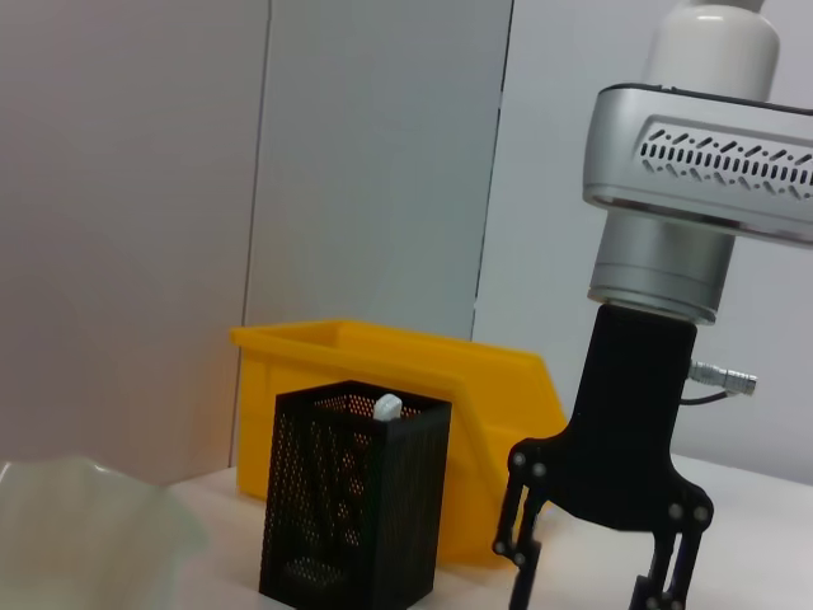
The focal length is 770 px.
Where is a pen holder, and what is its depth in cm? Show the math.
Pixel: (353, 507)
Opposite edges: (267, 489), (440, 507)
Span in pixels = √((440 - 267)² + (507 - 489)²) = 174 px
Real span ≈ 9.6 cm
Depth = focal length × real span / span in pixels = 770 × 9.6 / 174 = 42.5 cm
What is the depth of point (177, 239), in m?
0.542
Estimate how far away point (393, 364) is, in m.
0.480
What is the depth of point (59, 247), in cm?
46.8
